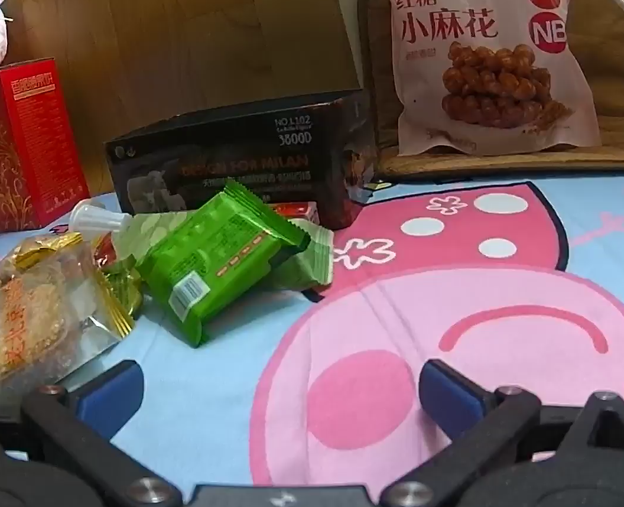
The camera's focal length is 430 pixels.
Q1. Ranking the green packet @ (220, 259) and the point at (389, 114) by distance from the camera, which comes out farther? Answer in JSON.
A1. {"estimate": "point at (389, 114)"}

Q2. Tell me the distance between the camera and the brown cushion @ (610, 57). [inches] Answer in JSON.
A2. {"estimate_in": 16.3}

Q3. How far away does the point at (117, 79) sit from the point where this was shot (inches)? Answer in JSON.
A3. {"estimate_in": 19.1}

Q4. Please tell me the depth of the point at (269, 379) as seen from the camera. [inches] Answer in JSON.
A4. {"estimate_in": 7.0}

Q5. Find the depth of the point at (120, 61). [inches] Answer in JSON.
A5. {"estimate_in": 18.6}

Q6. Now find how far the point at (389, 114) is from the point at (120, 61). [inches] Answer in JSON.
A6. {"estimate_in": 13.1}

